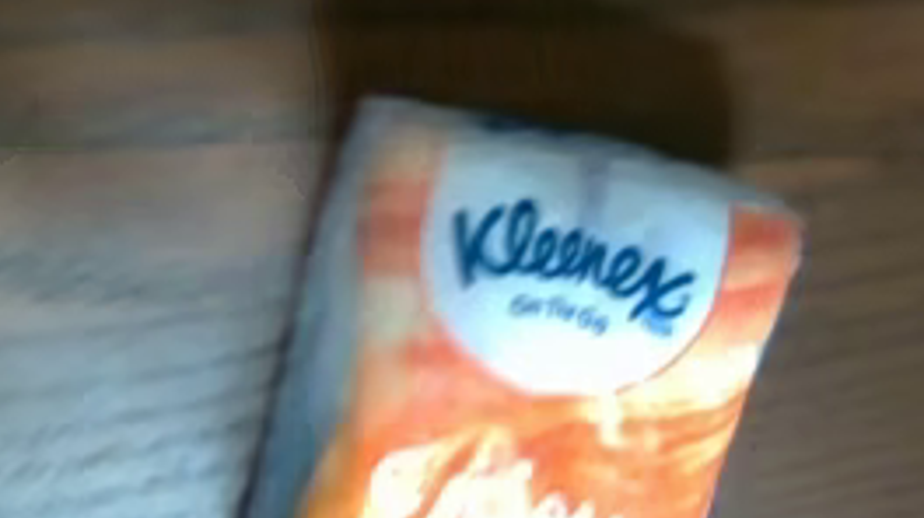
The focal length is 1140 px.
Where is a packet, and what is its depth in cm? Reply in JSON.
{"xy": [554, 271], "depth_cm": 12.2}
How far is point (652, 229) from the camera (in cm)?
12.3
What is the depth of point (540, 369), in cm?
12.4
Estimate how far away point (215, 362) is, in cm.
15.7
